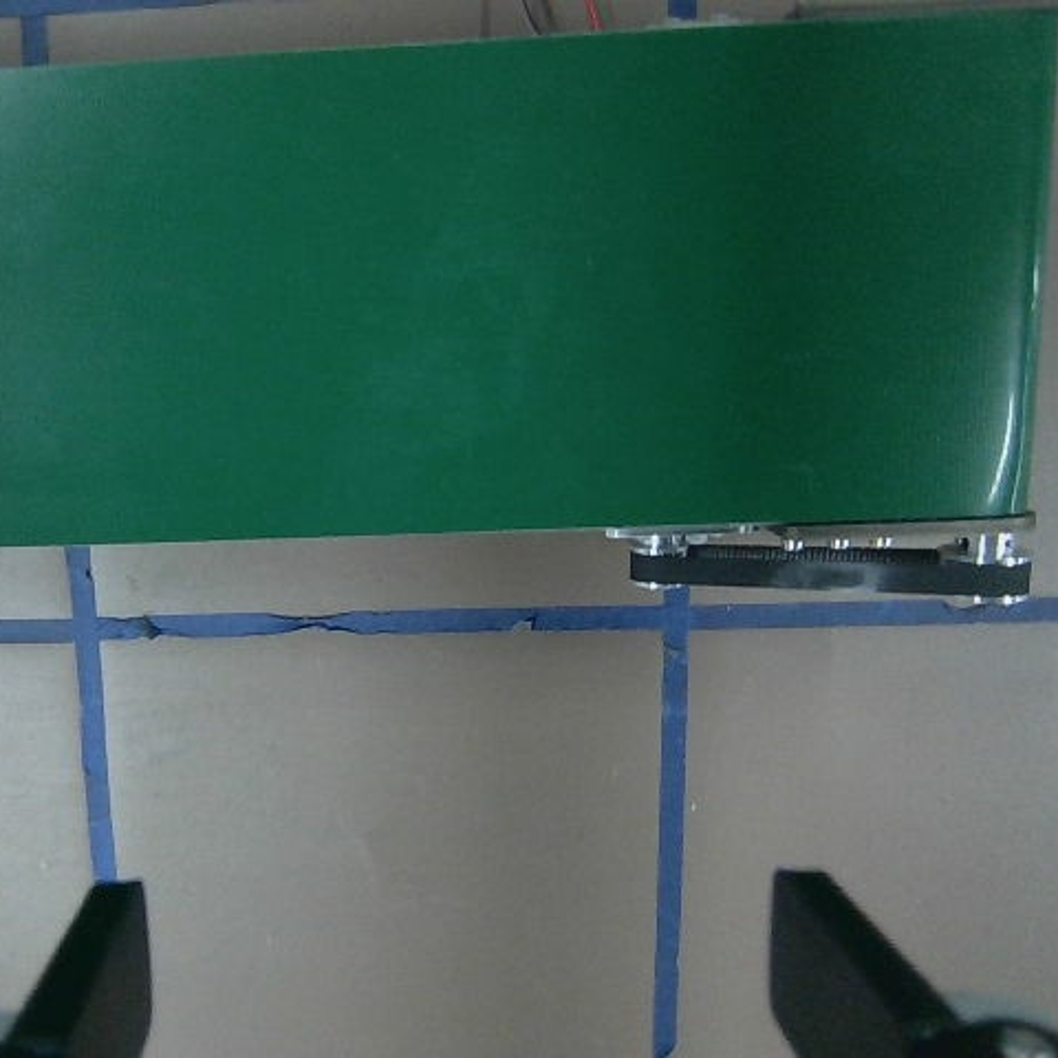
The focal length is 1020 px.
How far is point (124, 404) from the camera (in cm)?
33.3
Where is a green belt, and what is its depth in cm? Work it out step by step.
Pixel: (329, 287)
Edge pixels: (351, 52), (374, 531)
Apparent size = √((374 − 351)² + (531 − 52)²) = 480 px
True size ≈ 14.8 cm
Distance from the camera = focal length × true size / apparent size = 1020 × 14.8 / 480 = 31.4 cm
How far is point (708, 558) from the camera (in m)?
0.355
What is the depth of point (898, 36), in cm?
30.0
